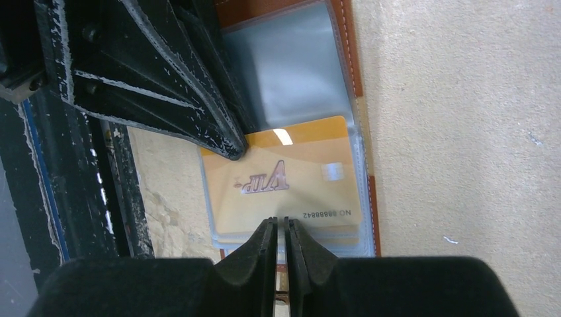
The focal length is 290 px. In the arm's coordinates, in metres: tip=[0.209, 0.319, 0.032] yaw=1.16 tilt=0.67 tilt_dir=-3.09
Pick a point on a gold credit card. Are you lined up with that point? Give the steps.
Gold credit card: pixel (291, 179)
Spot straight below the gripper: (296, 214)
Gap right in the picture ≈ 0.003 m
Gap up in the picture ≈ 0.025 m
Picture right, in the arm's axes = (cos(yaw), sin(yaw)) = (cos(1.16), sin(1.16)) = (0.399, 0.917)
Picture up, in the arm's axes = (-sin(yaw), cos(yaw)) = (-0.917, 0.399)
Move = gap right × picture right + gap up × picture up = 0.003 × (0.399, 0.917) + 0.025 × (-0.917, 0.399) = (-0.022, 0.013) m
New position = tip + move = (0.209, 0.319) + (-0.022, 0.013) = (0.187, 0.332) m
Length of the move = √((-0.022)² + 0.013²) = 0.026 m
Lined up (within 0.02 m)? 0.026 ≥ 0.02, so no
